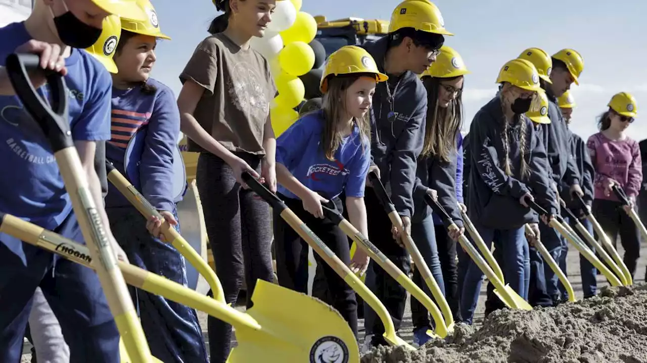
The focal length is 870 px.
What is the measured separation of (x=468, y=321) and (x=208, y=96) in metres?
3.04

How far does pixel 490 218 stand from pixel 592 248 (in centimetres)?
274

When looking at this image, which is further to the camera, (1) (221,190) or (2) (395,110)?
(2) (395,110)

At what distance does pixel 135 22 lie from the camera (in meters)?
3.70

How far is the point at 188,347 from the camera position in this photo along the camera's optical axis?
3686 mm

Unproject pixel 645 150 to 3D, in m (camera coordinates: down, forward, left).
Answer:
(-0.39, 10.94, -4.06)

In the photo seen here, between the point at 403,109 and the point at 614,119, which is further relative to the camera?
the point at 614,119

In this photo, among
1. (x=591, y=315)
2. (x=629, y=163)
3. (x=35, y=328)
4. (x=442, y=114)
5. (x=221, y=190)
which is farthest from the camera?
(x=629, y=163)

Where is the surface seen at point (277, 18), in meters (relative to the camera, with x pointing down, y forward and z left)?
(-1.33, 7.05, 0.38)

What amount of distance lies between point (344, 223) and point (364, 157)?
1.39ft

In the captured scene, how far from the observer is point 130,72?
3744 millimetres

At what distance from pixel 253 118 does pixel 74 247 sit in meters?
1.92

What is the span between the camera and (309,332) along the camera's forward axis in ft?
11.2

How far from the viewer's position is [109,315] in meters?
2.83

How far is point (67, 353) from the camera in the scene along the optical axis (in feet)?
11.1

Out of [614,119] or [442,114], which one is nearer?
[442,114]

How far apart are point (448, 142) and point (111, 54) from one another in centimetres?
310

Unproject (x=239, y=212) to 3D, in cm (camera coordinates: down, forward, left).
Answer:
(15, 428, 41)

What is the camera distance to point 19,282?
272 centimetres

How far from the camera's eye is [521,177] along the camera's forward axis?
273 inches

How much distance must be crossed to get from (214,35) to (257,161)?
0.68 meters

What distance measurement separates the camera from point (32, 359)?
4.25 m

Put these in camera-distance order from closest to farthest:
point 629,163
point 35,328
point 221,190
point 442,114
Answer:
point 35,328
point 221,190
point 442,114
point 629,163
